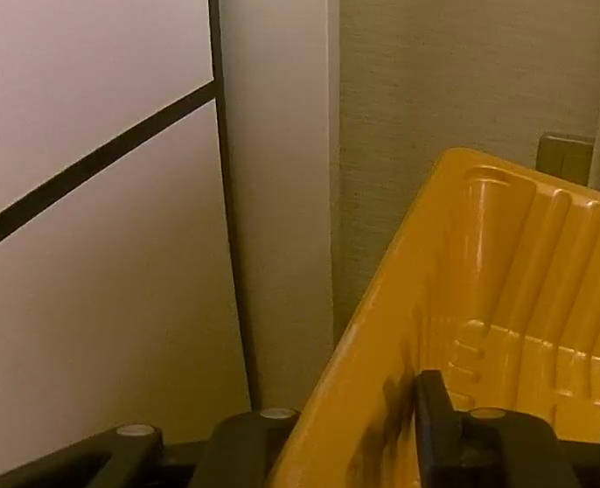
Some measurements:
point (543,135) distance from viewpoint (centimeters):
36.7
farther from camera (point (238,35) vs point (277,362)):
point (277,362)
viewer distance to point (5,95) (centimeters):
22.5
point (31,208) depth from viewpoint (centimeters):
25.0
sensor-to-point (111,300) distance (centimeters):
31.0
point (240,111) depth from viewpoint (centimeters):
37.6
